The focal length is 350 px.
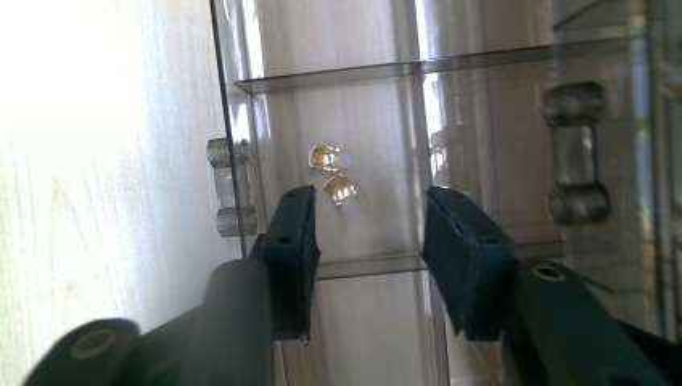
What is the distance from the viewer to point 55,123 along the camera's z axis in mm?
139

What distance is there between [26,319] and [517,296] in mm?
186

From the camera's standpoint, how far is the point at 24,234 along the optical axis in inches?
5.62

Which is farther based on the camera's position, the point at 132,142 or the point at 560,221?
the point at 132,142

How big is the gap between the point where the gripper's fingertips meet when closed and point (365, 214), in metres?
0.028

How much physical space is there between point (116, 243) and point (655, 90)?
0.177 metres

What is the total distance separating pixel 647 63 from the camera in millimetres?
72

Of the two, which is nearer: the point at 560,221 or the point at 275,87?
the point at 560,221

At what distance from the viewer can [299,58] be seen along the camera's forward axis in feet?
0.443

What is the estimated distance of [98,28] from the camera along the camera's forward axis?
0.135 m

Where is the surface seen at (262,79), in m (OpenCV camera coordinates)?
(-0.030, -0.044, 0.136)

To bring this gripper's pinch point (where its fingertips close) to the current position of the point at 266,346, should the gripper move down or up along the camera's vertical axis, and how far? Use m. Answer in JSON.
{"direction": "down", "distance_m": 0.016}

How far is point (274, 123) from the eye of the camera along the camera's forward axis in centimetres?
13.7

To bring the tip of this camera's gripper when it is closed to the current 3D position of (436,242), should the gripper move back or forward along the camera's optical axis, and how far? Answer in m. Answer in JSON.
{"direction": "back", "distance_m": 0.021}

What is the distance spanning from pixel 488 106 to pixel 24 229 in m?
0.193

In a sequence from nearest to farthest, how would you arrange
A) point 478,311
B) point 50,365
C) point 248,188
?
point 50,365, point 478,311, point 248,188

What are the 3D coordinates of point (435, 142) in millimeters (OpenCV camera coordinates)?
(37, -20, 137)

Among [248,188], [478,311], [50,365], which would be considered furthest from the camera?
[248,188]

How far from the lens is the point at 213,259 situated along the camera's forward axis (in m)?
0.143

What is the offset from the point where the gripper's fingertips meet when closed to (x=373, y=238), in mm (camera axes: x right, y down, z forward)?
(5, 12, 28)

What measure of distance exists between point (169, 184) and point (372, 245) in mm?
85

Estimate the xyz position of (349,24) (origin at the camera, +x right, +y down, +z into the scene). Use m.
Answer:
(0.004, -0.064, 0.134)

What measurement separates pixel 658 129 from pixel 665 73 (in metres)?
0.011

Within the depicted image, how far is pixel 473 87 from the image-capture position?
5.30 inches

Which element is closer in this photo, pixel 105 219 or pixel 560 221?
pixel 560 221

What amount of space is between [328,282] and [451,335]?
5.5cm

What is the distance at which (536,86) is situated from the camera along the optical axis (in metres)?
0.134
